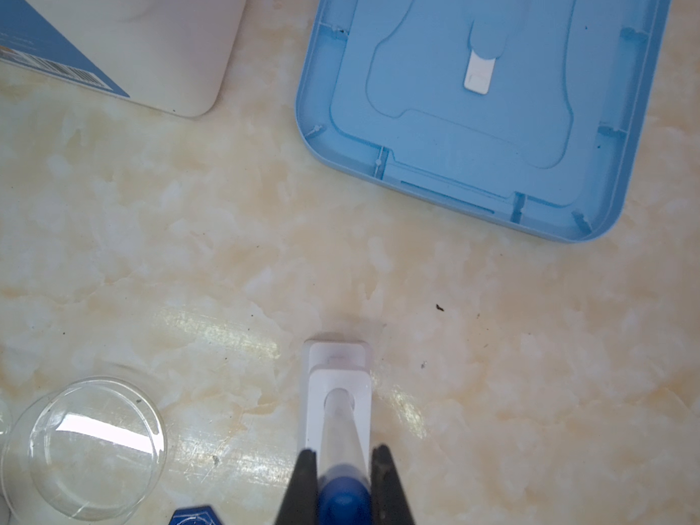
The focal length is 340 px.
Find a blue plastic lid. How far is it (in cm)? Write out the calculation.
Pixel: (476, 83)
Opposite edges: (311, 36), (644, 112)
Apparent size = sqrt((644 - 311)**2 + (112 - 36)**2) = 342 px
True size ~ 24.9 cm
Distance = focal length * true size / apparent size = 340 * 24.9 / 342 = 24.8 cm
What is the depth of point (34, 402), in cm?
22.5
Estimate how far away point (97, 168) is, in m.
0.23
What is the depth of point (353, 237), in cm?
24.5
